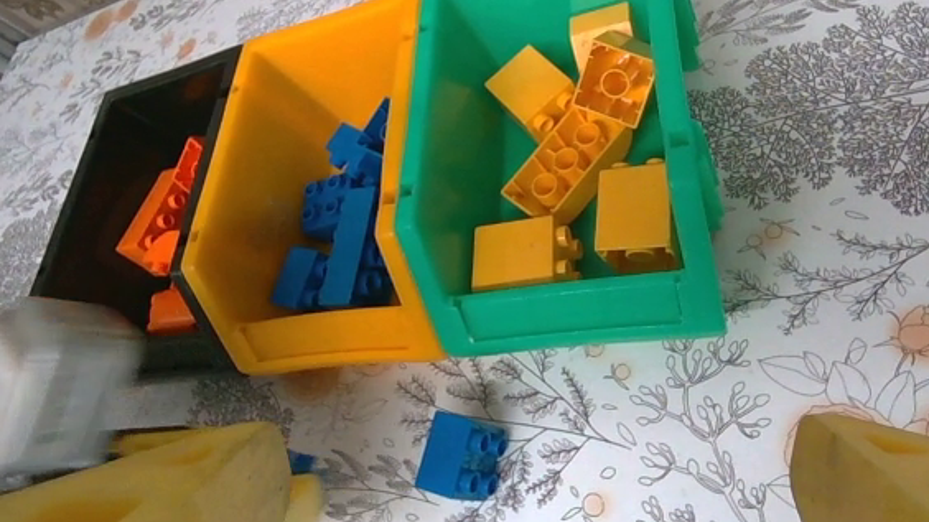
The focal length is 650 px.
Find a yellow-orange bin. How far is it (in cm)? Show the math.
Pixel: (313, 76)
Edge pixels: (295, 26), (316, 368)
Size in pixels = sqrt((316 - 295)^2 + (368 - 26)^2) = 343 px
Physical size ≈ 18.3 cm
Distance from the camera = focal length * physical size / size in pixels = 650 * 18.3 / 343 = 34.7 cm
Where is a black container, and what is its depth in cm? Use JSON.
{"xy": [149, 117], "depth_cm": 41.9}
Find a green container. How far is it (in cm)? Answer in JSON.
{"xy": [488, 7], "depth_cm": 32.6}
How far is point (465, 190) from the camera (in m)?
0.300
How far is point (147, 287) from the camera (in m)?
0.406
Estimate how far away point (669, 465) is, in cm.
25.6
